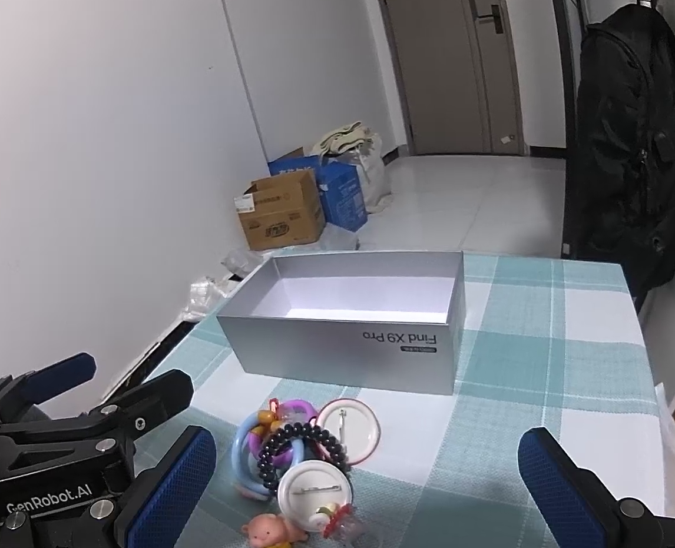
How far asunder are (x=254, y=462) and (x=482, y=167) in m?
2.23

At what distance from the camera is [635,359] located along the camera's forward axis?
0.20 meters

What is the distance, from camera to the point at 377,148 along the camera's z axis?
65.80 inches

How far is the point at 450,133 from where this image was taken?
2.38m

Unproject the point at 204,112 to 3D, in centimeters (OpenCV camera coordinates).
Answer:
(-47.9, -58.9, 115.5)

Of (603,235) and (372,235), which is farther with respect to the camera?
(372,235)

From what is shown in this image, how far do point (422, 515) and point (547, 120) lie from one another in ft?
8.27

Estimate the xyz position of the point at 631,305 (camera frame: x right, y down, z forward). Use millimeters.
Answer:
(265, 18, 251)

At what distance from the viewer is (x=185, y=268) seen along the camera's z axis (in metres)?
1.16

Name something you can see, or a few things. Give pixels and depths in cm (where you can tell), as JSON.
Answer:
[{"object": "counter", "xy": [536, 329], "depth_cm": 26.4}, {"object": "box", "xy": [354, 323], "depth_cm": 23.0}, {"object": "bead bracelet", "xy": [301, 441]}]

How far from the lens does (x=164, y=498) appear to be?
0.07 meters

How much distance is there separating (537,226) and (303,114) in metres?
1.17

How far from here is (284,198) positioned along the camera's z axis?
3.955 ft

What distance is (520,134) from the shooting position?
2.11 metres

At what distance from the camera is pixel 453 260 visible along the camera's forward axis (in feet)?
0.94

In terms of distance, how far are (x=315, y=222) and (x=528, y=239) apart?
786 mm

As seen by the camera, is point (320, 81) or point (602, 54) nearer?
point (602, 54)

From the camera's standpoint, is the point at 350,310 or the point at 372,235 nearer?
the point at 350,310
